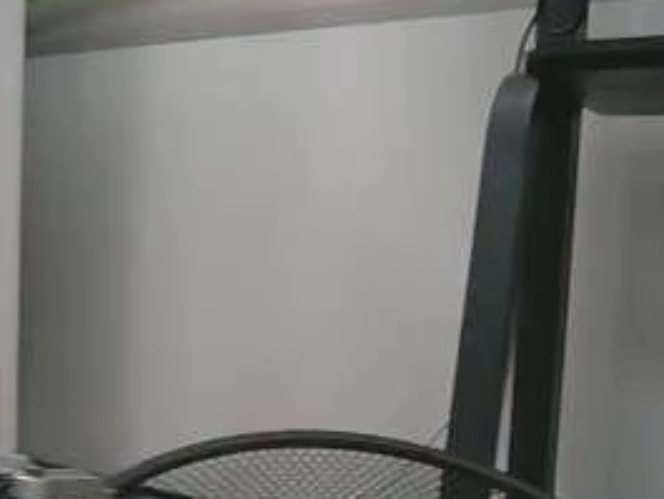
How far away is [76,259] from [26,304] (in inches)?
4.97

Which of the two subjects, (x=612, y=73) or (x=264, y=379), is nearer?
(x=612, y=73)

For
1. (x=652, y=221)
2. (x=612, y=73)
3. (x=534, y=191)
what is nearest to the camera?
(x=612, y=73)

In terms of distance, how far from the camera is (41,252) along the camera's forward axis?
1.491 meters

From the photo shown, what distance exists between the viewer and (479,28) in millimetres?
1143

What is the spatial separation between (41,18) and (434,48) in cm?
65.7

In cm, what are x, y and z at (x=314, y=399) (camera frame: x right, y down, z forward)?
(-2.4, 19.3, 124.5)

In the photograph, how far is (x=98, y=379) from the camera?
4.707ft

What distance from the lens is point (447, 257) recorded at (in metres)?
1.157

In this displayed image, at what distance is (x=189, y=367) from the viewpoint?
4.425 feet

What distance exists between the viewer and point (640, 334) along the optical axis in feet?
3.437

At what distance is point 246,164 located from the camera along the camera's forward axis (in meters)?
1.301

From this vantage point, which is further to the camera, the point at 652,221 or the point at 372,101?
the point at 372,101

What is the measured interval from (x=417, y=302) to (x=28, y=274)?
26.03 inches

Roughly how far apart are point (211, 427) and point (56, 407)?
0.299 metres

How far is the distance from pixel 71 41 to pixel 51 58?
47 millimetres

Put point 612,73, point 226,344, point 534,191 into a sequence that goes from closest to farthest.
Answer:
point 612,73 < point 534,191 < point 226,344

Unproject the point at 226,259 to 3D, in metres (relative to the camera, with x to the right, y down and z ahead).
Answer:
(-0.143, 0.015, 1.317)

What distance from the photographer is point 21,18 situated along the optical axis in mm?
1165

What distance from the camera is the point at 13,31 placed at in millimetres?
1157

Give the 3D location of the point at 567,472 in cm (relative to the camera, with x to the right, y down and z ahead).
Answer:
(25.7, 24.6, 107.7)

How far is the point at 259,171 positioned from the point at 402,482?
1.439ft

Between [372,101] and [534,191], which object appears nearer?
[534,191]
